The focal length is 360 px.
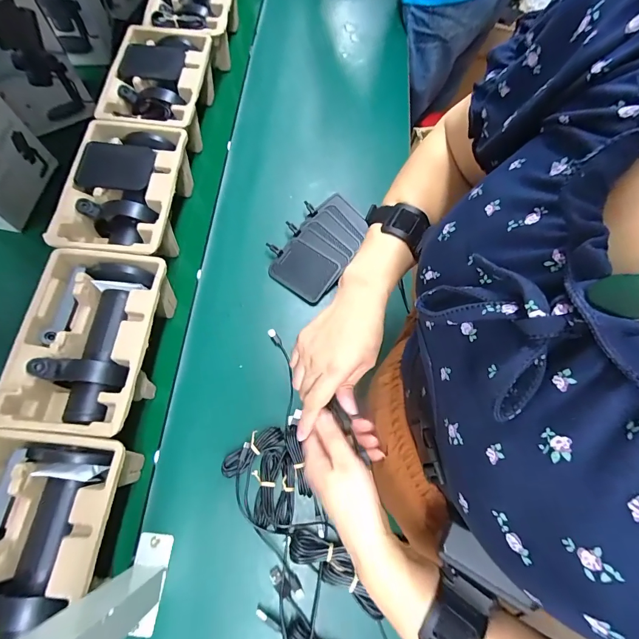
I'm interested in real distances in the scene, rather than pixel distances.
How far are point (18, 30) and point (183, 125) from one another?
29.4 centimetres

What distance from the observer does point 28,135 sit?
1.971ft

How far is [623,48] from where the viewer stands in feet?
0.539

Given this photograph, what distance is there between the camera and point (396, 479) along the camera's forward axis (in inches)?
13.81

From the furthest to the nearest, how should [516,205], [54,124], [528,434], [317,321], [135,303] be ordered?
1. [54,124]
2. [135,303]
3. [317,321]
4. [516,205]
5. [528,434]

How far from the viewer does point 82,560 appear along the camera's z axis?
0.350 meters

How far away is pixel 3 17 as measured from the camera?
54.7 cm

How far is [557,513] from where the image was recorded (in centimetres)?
14.6

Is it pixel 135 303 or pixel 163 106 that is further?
pixel 163 106

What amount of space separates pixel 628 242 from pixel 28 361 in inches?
21.67

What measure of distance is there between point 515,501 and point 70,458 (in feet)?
1.403

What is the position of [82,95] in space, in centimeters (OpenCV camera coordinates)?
(-44.6, -42.1, 67.9)

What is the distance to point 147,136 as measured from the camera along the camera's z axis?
56.3cm

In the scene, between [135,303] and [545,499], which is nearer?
[545,499]

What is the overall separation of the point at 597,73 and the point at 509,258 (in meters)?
0.093

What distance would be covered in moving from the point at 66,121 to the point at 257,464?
734 mm

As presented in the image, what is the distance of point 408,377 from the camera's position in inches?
13.48

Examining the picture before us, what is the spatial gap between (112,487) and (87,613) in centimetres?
10.8

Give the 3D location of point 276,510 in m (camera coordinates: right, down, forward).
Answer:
(-0.055, 0.242, 0.456)

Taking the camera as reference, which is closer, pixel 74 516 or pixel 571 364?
pixel 571 364

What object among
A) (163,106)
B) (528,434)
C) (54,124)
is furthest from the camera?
(54,124)

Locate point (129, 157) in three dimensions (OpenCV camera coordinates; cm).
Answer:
(-29.0, -24.8, 55.0)

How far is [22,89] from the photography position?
0.625 meters
